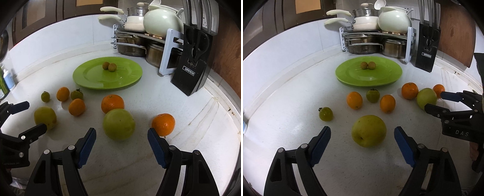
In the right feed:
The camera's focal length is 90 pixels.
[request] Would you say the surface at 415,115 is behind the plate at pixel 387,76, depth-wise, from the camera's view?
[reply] No.
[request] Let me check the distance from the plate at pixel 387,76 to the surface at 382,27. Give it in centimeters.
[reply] 24.3 centimeters.
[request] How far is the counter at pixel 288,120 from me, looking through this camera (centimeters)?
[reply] 17.7 centimeters.
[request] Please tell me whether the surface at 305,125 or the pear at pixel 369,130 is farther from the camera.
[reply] The surface at 305,125.
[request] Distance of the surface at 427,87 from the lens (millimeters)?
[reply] 233 millimeters.
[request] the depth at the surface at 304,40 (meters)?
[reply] 0.315 meters.
